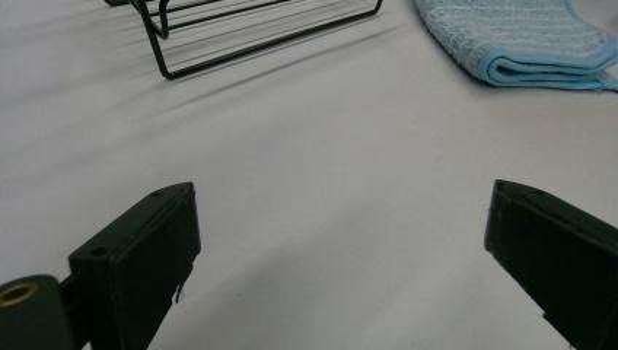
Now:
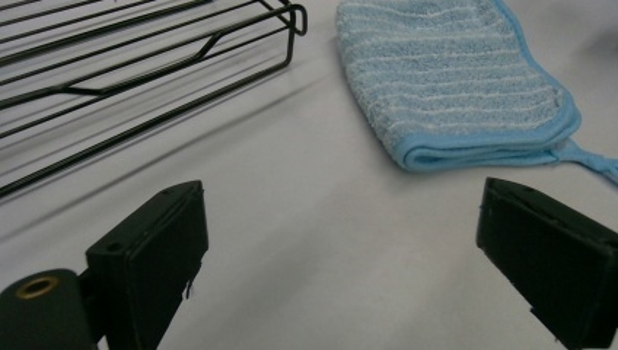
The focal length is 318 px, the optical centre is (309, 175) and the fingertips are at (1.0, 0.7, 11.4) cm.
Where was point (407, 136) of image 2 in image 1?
[491, 49]
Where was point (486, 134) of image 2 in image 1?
[549, 56]
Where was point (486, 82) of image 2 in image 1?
[541, 27]
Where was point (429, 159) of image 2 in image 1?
[506, 71]
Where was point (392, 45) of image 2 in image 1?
out of view
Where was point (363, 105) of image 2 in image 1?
[445, 39]
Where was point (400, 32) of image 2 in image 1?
out of view
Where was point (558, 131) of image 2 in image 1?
[606, 60]
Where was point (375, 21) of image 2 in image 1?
out of view
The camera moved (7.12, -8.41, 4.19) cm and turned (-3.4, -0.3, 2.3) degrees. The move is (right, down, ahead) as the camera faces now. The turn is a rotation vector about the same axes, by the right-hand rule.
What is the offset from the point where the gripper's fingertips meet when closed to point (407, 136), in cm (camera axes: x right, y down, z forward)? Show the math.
Same point in image 1: (491, 49)
Lens distortion: small
Corrected for the turn = (491, 49) rotated by (3.4, 0.3, -2.3) degrees = (492, 19)
Parallax in y = 19 − 136 = -117 px
Pixels from centre = 19 − 175 = -156 px
Depth = (focal length × move down − pixels from centre × move ahead) / parallax = (318 × (-8.41) − (-156) × 4.19) / (-117) = (-2674.38 − (-653.64)) / (-117) = -2020.74 / (-117) = 17.3 cm
Right of the camera = (x − centre x) × depth / focal length = (407 − 309) × 17.3 / 318 = 5.3 cm
Down from the camera = (y − centre y) × depth / focal length = (136 − 175) × 17.3 / 318 = -2.1 cm
Offset = (right, down, depth) − fingertips = (5.3, -2.1, 17.3) − (1.0, 0.7, 11.4) = (4.3, -2.8, 5.9) cm
Is that point where the fingertips would close? no
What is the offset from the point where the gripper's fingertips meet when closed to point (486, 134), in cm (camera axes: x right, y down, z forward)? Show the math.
Same point in image 1: (549, 56)
Lens distortion: small
Corrected for the turn = (549, 56) rotated by (3.4, 0.3, -2.3) degrees = (552, 23)
Parallax in y = 23 − 134 = -111 px
Pixels from centre = 23 − 175 = -152 px
Depth = (focal length × move down − pixels from centre × move ahead) / parallax = (318 × (-8.41) − (-152) × 4.19) / (-111) = (-2674.38 − (-636.88)) / (-111) = -2037.5 / (-111) = 18.4 cm
Right of the camera = (x − centre x) × depth / focal length = (486 − 309) × 18.4 / 318 = 10.2 cm
Down from the camera = (y − centre y) × depth / focal length = (134 − 175) × 18.4 / 318 = -2.4 cm
Offset = (right, down, depth) − fingertips = (10.2, -2.4, 18.4) − (1.0, 0.7, 11.4) = (9.2, -3.1, 7.0) cm
Is that point where the fingertips would close? no
